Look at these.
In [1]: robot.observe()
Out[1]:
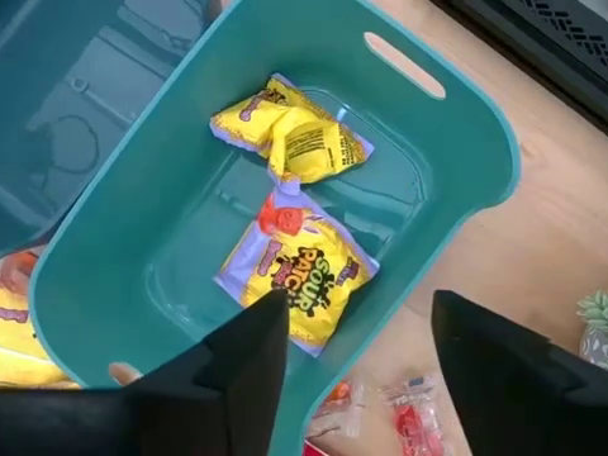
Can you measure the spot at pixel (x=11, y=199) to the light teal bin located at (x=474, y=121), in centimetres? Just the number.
27

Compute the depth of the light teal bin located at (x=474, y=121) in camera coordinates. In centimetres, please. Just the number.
18

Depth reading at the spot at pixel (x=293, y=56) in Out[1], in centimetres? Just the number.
22

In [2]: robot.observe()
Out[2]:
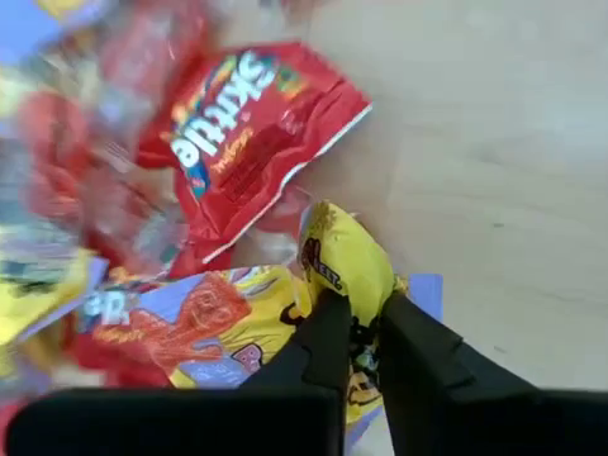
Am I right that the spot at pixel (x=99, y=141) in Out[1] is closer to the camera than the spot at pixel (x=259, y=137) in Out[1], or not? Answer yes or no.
no

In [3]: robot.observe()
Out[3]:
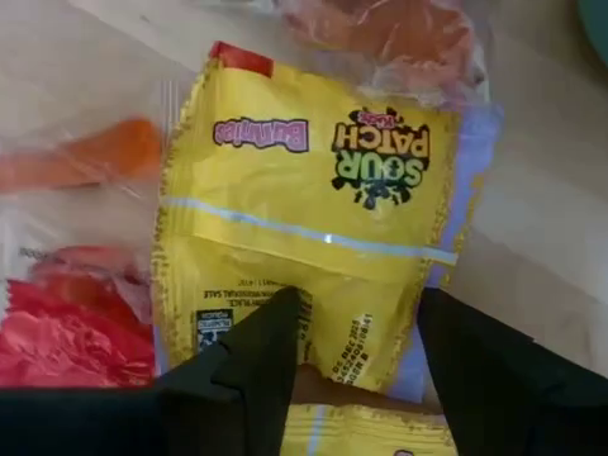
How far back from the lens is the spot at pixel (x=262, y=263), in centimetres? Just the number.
9

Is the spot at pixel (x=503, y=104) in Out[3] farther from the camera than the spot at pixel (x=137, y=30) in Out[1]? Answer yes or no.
no

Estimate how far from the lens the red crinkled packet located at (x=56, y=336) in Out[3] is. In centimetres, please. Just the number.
10

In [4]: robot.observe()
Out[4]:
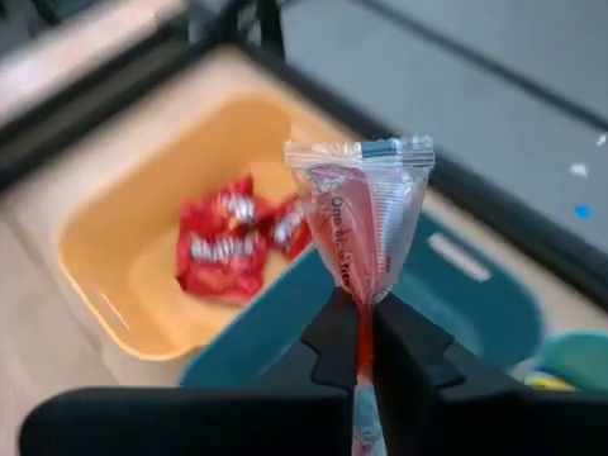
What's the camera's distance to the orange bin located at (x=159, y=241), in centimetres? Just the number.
37

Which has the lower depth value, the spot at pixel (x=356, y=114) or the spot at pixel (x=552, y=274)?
spot at pixel (x=552, y=274)

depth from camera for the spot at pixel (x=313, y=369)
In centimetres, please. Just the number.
6

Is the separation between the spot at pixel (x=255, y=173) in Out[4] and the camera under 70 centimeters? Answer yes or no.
yes

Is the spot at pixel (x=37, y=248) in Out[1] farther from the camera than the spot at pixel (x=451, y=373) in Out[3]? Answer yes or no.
yes

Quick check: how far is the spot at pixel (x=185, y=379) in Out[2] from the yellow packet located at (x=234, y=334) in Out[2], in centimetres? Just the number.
3

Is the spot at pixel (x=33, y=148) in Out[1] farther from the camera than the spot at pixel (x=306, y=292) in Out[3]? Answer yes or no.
yes

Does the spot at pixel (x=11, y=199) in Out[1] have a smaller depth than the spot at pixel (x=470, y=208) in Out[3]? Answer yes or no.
no

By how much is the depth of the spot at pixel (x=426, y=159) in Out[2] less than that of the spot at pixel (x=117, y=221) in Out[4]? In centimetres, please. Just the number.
17

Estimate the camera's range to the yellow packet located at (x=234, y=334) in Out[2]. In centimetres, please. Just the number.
15

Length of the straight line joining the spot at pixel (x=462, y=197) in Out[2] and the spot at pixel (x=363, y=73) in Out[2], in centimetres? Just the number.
6

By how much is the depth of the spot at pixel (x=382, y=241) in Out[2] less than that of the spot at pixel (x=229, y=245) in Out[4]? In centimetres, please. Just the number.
18

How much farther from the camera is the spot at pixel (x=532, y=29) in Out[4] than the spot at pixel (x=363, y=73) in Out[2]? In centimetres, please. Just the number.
155

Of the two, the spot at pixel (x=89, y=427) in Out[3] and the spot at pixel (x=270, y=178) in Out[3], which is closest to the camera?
spot at pixel (x=89, y=427) in Out[3]

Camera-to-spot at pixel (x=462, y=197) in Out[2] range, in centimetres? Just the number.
16

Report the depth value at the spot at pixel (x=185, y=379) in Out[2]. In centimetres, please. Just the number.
15

